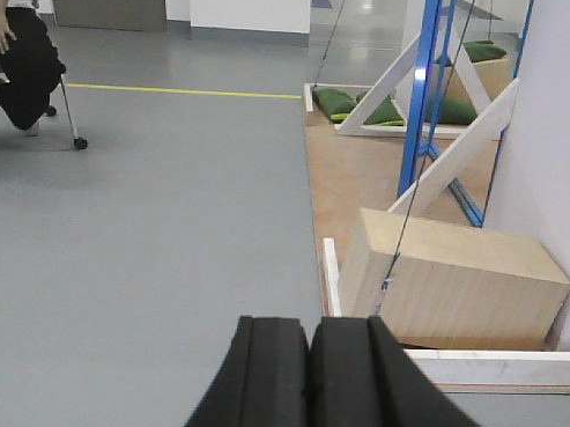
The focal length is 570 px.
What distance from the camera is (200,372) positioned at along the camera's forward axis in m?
1.42

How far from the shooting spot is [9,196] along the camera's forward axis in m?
2.21

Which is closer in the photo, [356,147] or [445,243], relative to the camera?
[445,243]

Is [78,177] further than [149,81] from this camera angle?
No

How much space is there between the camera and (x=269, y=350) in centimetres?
11.0

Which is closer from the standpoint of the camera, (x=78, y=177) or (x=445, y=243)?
(x=445, y=243)

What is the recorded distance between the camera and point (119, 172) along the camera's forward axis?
7.995ft

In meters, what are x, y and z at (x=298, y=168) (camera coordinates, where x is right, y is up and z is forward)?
(0.062, 0.203, 2.550)

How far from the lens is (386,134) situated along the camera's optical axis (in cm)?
291.5

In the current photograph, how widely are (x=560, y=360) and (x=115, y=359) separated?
108.4 centimetres

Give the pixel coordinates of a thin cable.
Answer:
(404,227)

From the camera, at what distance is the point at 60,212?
211.4cm

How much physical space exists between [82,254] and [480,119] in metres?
1.32

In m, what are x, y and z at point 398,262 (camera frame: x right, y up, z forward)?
(0.261, -0.112, 1.305)

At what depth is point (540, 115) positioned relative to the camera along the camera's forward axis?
1.55 m

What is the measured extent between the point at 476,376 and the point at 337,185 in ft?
3.80

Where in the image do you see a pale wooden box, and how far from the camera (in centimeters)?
(461, 285), 133.8 centimeters

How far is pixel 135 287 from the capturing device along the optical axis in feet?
5.63

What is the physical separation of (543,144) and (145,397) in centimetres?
120.5
